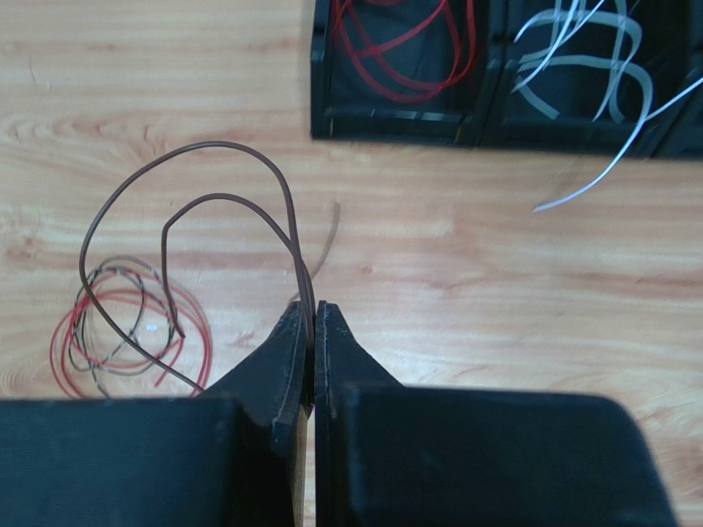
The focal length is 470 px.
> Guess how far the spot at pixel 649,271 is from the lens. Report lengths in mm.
378 mm
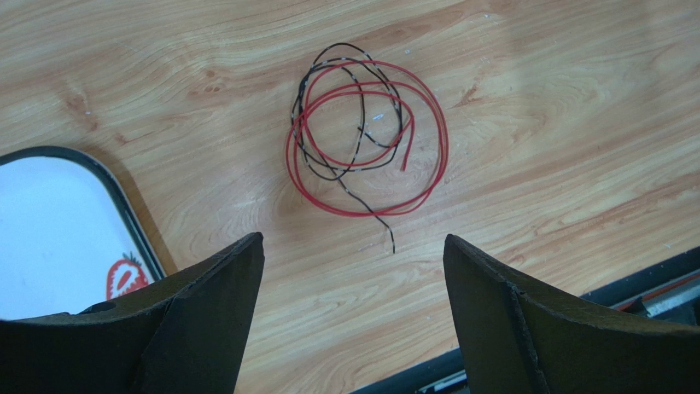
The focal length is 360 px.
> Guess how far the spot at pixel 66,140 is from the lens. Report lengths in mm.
245 mm
